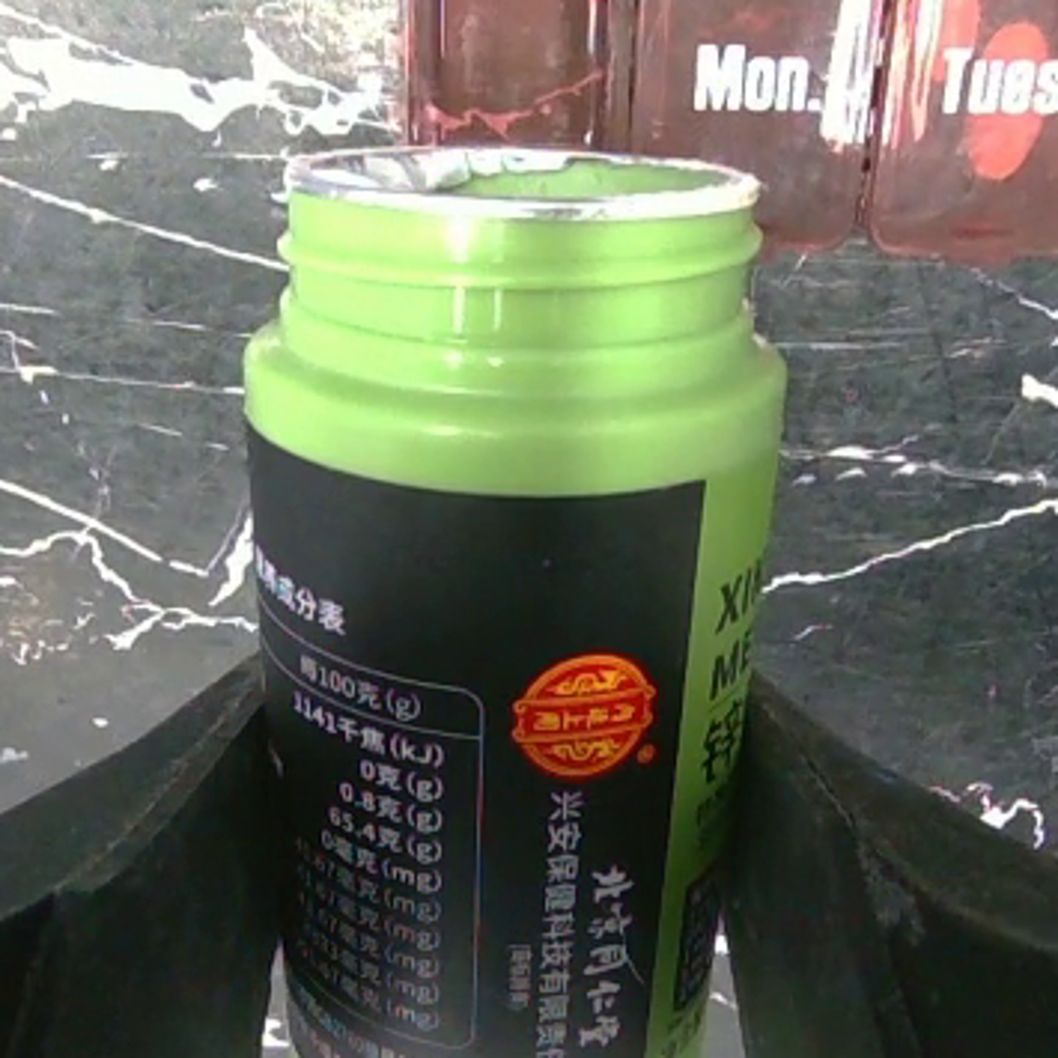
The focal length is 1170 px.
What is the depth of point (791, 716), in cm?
11.5
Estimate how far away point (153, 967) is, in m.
0.086
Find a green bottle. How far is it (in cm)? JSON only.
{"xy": [517, 391], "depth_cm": 8.7}
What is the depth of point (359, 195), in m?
0.086
